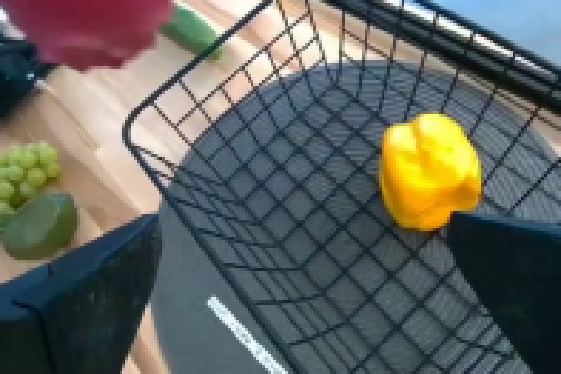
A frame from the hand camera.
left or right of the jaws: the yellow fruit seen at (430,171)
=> right
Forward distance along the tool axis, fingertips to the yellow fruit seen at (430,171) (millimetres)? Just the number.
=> 155
